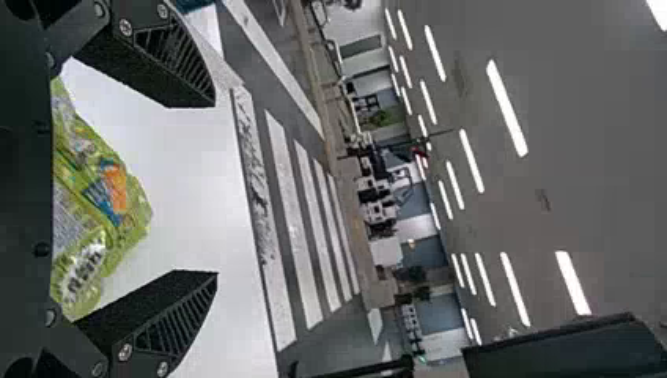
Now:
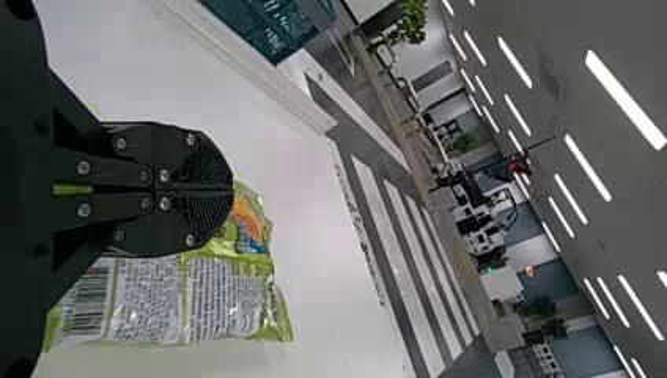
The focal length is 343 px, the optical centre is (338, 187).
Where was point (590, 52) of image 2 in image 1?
[492, 62]
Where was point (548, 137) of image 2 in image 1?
[448, 129]
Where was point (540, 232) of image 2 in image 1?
[427, 211]
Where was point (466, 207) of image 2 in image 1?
[369, 178]
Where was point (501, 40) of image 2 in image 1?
[427, 29]
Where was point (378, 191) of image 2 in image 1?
[287, 151]
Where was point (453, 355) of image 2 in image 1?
[332, 308]
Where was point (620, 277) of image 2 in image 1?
[476, 255]
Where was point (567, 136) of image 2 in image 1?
[462, 131]
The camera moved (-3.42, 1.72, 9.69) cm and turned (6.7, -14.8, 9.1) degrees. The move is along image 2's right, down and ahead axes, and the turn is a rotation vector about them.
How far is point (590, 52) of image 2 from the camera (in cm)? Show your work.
Same point in image 1: (492, 62)
Lens distortion: small
Corrected for the turn = (492, 62) rotated by (-6.7, 14.8, -9.1) degrees = (582, 58)
Shift in x = 582 - 590 = -8 px, too small to triangulate
Estimated depth ≈ 368.7 cm
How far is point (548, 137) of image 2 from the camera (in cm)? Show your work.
Same point in image 1: (448, 129)
Lens distortion: small
Corrected for the turn = (448, 129) rotated by (-6.7, 14.8, -9.1) degrees = (545, 139)
Shift in x = 545 - 548 = -3 px, too small to triangulate
Estimated depth ≈ 697.6 cm
